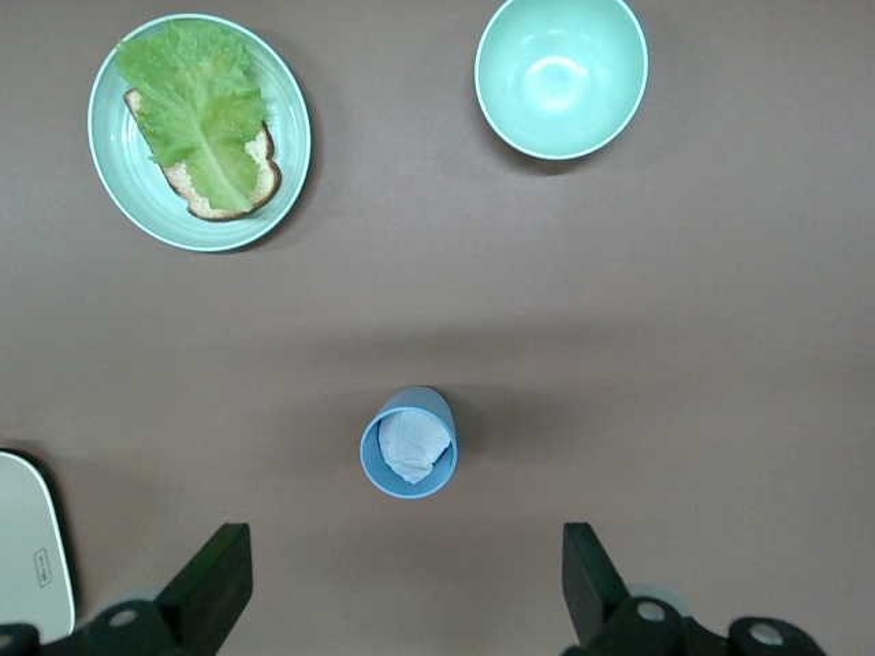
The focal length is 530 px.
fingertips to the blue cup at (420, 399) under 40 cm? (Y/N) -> Y
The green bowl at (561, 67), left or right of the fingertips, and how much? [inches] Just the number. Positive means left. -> -4.4
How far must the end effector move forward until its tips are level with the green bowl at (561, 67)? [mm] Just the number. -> 313
